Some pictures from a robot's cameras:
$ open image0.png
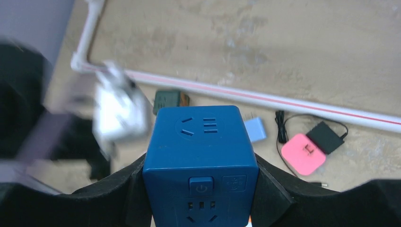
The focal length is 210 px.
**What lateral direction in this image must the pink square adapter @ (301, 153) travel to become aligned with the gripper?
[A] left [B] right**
A

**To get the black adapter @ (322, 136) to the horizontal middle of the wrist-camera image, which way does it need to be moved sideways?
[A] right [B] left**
B

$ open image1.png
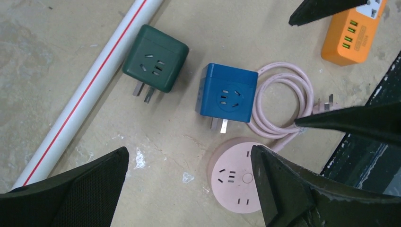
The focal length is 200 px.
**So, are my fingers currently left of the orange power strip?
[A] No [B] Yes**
B

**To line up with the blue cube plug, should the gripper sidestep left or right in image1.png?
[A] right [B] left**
A

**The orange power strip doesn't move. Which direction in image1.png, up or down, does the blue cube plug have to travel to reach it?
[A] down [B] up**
B

